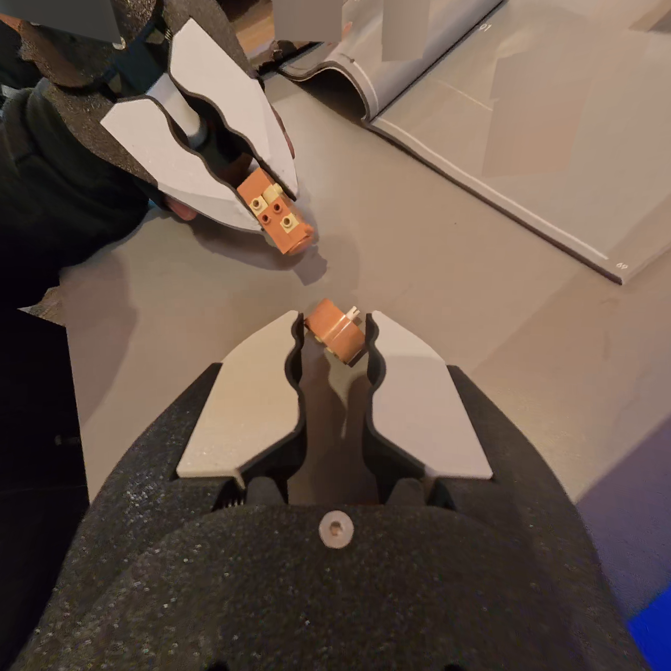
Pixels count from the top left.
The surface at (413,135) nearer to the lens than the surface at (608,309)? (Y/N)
N.
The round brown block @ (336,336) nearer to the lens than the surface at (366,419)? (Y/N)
N.
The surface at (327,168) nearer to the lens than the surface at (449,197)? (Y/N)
N.
